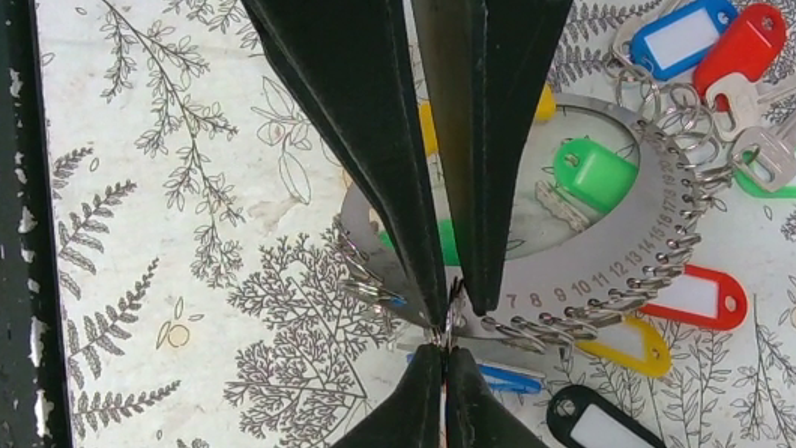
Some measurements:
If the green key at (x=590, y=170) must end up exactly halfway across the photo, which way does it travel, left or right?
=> Left
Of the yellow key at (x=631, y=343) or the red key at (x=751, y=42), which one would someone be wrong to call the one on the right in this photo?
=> The yellow key
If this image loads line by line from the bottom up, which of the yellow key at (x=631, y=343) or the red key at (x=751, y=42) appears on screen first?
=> The yellow key
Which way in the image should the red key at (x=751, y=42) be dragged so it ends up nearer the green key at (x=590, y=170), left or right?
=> Left
